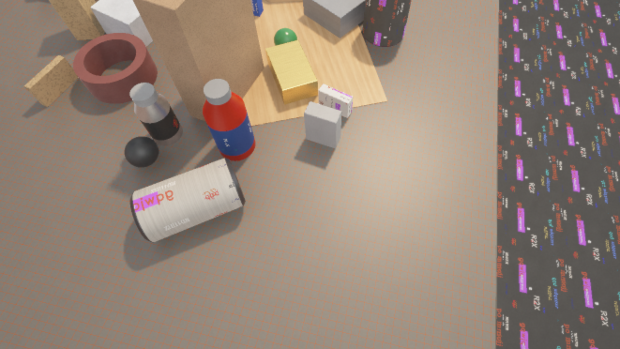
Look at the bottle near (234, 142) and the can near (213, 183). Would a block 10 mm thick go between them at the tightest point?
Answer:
Yes
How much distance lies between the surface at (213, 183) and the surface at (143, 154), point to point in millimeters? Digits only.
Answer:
126
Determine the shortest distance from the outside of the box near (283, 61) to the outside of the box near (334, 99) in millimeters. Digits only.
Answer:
11
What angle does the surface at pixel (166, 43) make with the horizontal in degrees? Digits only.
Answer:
90
